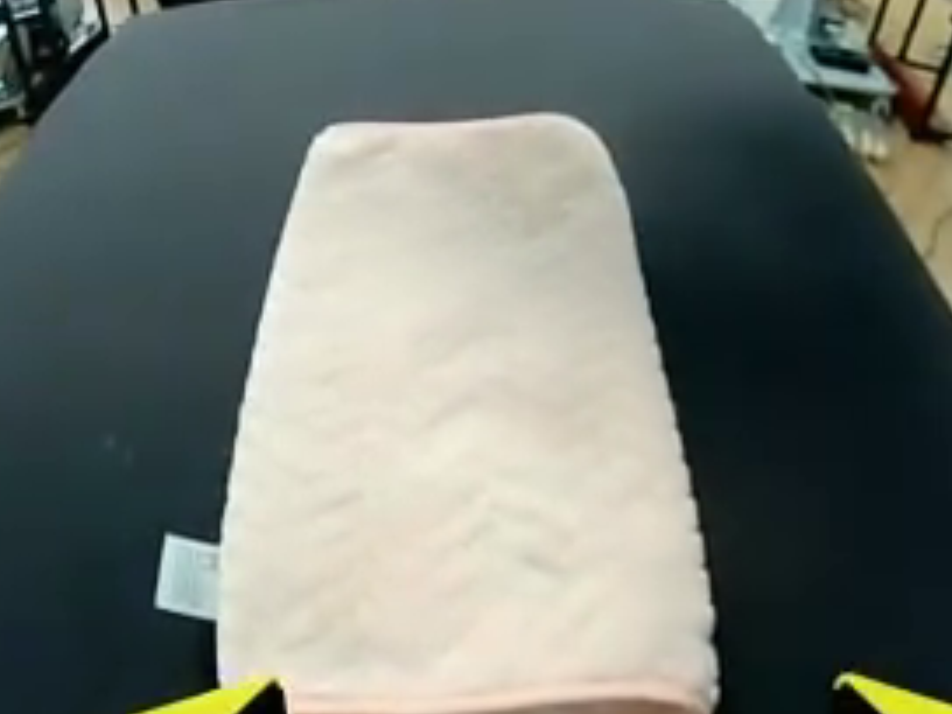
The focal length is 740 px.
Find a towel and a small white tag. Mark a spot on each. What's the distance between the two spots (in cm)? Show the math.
Towel: pixel (467, 582), depth ≈ 24.1 cm
Small white tag: pixel (187, 589), depth ≈ 24.6 cm
Gap in the image plane ≈ 10.7 cm
Depth gap = 24.6 − 24.1 = 0.5 cm
Distance = √(gap in the image plane² + depth gap²) = √(10.7² + 0.5²) = 10.7 cm
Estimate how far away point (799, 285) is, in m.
0.414
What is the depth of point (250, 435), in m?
0.276
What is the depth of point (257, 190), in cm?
43.2
